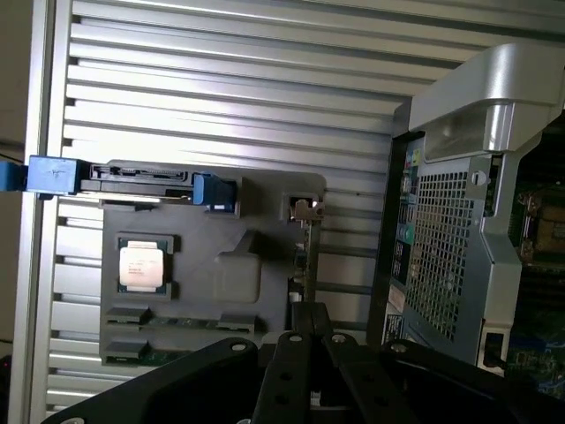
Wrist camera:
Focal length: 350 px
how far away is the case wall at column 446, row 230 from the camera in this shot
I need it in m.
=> 0.248 m
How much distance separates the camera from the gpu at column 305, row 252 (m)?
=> 0.290 m
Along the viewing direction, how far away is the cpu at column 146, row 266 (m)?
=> 0.336 m
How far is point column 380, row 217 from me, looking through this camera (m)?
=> 0.359 m
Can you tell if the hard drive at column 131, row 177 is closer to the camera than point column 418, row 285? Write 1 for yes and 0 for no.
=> 1
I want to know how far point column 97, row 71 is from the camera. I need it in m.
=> 0.346 m
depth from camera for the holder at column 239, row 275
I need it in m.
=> 0.211 m
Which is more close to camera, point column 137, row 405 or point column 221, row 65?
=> Point column 137, row 405
